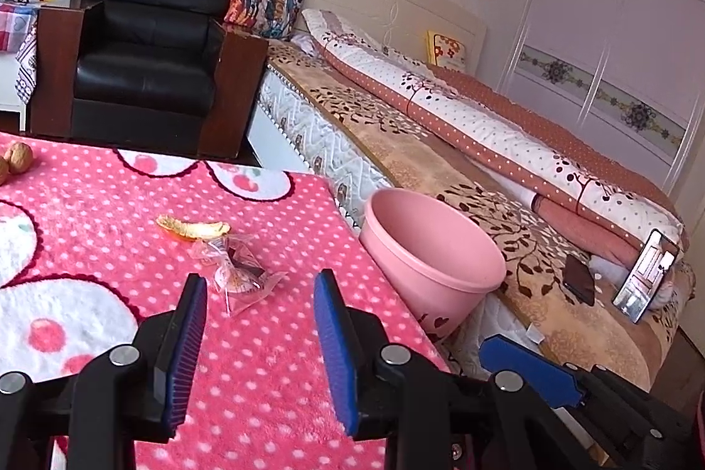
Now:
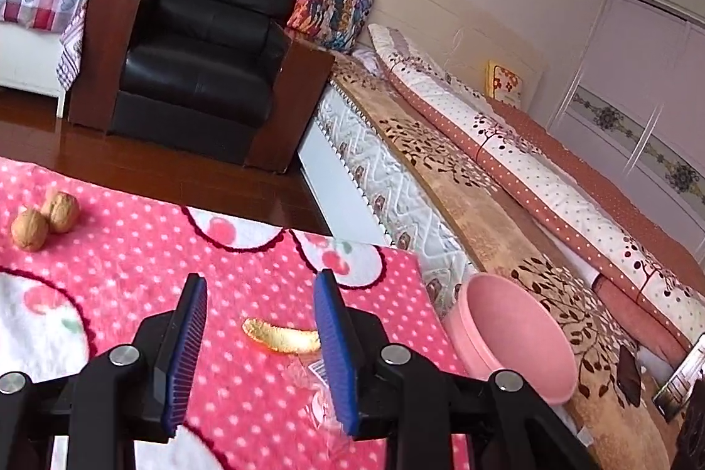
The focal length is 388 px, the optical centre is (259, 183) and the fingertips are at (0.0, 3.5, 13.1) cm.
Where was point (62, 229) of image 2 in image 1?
[20, 169]
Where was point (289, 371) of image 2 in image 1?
[195, 250]
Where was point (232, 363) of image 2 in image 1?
[148, 248]
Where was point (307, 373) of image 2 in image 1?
[208, 248]
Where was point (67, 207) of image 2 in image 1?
[23, 151]
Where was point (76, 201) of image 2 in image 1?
[30, 149]
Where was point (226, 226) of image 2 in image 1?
[149, 160]
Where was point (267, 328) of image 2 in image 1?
[178, 223]
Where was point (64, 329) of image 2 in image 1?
[19, 230]
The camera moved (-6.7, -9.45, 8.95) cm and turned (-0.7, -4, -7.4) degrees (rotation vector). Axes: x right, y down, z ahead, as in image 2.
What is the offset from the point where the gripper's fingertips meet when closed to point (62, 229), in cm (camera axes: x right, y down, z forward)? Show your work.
In image 1: (20, 169)
Lens distortion: too large to triangulate
Depth by eye ~ 30.9 cm
Right of the camera ~ -17.4 cm
Down from the camera ~ 4.1 cm
Offset = (right, down, depth) - fingertips = (-17.4, 4.1, 30.9) - (0.0, 3.5, 13.1) = (-17.4, 0.6, 17.8) cm
Would the fingertips close on that exact spot? no
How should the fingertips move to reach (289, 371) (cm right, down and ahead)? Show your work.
In image 1: (195, 250)
Lens distortion: too large to triangulate
Depth by eye ~ 28.8 cm
Right of the camera ~ 2.4 cm
Down from the camera ~ 15.3 cm
Offset = (right, down, depth) - fingertips = (2.4, 15.3, 28.8) - (0.0, 3.5, 13.1) = (2.4, 11.8, 15.7) cm
Would the fingertips close on that exact spot? no
